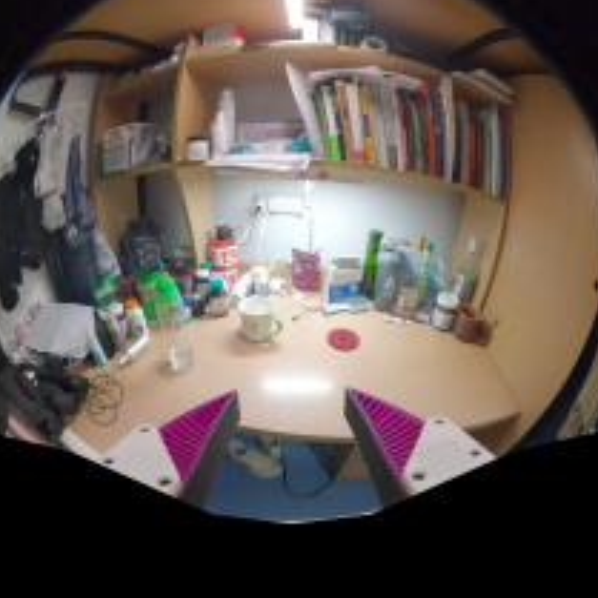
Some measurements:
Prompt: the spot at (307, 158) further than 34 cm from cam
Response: yep

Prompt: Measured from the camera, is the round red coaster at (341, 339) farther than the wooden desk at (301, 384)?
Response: yep

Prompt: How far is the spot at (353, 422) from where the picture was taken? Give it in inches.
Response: 5.2

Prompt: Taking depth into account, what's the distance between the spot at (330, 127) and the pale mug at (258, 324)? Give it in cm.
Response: 54.8

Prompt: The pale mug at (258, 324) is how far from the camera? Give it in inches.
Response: 24.6

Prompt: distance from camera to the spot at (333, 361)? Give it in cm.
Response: 60.6

